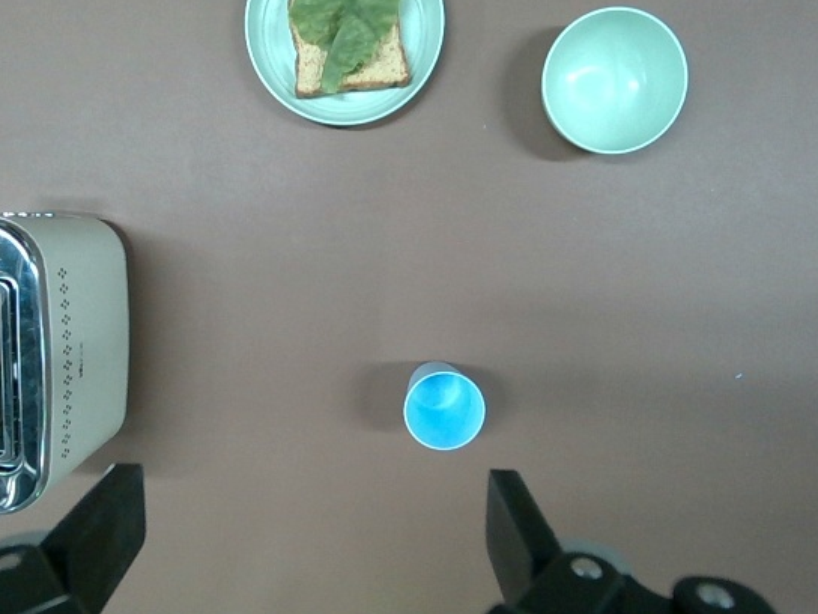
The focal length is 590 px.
(1) If you guide a person sharing the camera's view toward the pale green bowl near 614,71 by clock directions, with 12 straight ahead, is it closer to 3 o'clock or 9 o'clock?
Solution: 3 o'clock
(2) If I poke the right side of the toaster, as seen in the image, does it move closer to the blue cup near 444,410?
Solution: no
(3) Would choosing the blue cup be an error if the request was for whichever of the blue cup and the toaster is further left in the image?
Solution: yes
